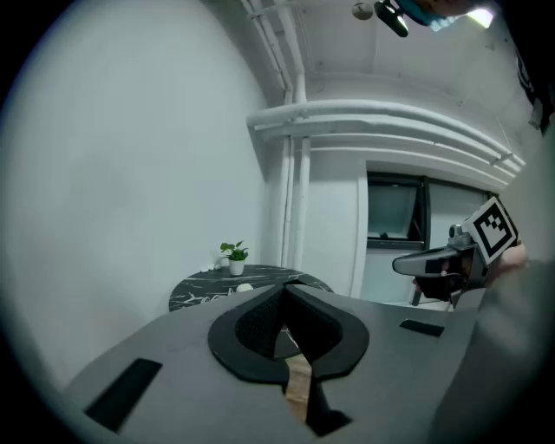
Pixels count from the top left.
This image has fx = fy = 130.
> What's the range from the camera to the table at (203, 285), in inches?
About 22.3 in
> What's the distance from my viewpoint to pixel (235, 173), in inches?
About 38.8 in
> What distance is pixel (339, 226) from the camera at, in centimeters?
About 121.8 cm
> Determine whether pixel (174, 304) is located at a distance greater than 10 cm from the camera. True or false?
True
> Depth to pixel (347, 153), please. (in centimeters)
About 121.6 cm
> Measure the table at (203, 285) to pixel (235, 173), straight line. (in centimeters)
About 82.9 cm
